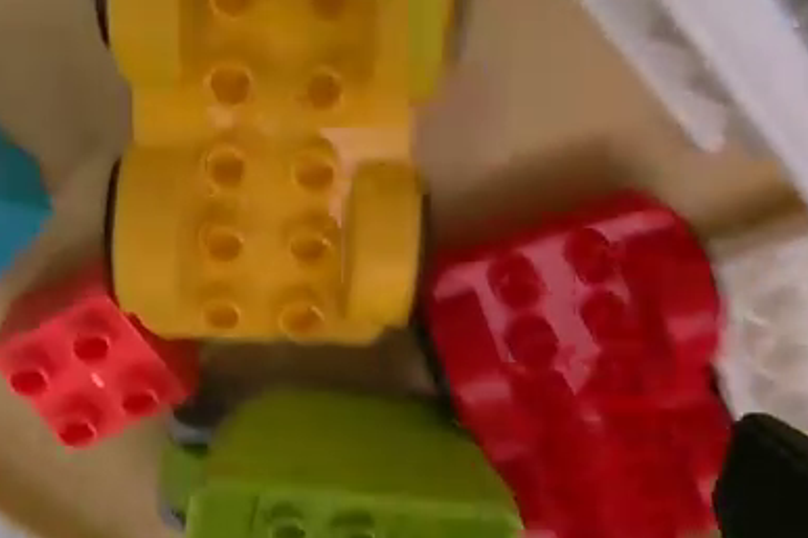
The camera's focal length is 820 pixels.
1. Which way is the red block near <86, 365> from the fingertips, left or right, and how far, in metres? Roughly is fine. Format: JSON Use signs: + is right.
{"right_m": -0.05}
